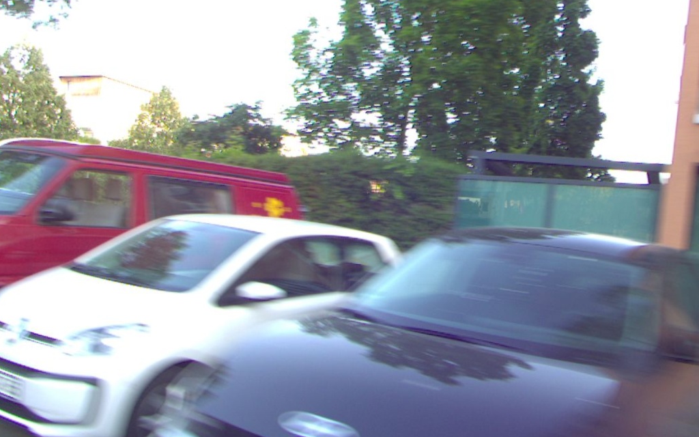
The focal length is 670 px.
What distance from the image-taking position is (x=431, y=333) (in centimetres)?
293

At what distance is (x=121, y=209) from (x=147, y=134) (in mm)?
49370

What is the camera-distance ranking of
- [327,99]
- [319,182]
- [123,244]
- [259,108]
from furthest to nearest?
[259,108] > [327,99] > [319,182] > [123,244]

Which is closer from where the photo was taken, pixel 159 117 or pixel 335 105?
pixel 335 105

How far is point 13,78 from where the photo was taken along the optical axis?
45.0 meters

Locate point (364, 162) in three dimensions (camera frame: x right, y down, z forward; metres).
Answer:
(0.27, -0.91, 11.65)

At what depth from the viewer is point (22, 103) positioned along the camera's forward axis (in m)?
44.5

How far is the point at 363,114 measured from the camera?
15.6 metres

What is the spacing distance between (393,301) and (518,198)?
7246 millimetres

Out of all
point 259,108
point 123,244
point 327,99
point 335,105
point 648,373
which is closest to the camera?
point 648,373

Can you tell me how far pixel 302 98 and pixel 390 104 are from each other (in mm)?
2183

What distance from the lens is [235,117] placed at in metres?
22.6

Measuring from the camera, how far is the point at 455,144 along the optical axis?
15.9m

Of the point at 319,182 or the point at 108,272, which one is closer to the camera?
the point at 108,272

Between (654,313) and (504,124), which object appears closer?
(654,313)

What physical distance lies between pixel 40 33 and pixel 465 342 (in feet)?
36.7

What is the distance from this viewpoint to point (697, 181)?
8.86 m

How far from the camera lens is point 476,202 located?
34.9 ft

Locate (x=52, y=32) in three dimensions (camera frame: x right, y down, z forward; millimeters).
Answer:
(-5090, -3064, 12199)

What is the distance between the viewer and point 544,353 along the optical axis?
271 centimetres

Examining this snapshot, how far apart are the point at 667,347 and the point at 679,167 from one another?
671cm

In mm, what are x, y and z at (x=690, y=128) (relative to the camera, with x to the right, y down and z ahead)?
(4495, -1139, 8621)

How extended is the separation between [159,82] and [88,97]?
21079 mm
